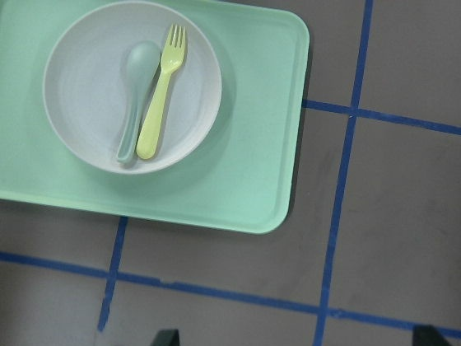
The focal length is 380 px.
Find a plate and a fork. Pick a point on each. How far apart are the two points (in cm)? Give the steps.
Plate: pixel (85, 88), depth ~ 44.5 cm
Fork: pixel (173, 57), depth ~ 44.6 cm
Gap in the image plane ~ 10.9 cm
Depth gap = 44.6 - 44.5 = 0.1 cm
Total distance = sqrt(gap in the image plane**2 + depth gap**2) = sqrt(10.9**2 + 0.1**2) = 10.9 cm
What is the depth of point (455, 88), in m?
0.465
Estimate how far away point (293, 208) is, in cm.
44.9
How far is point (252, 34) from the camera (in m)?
0.461
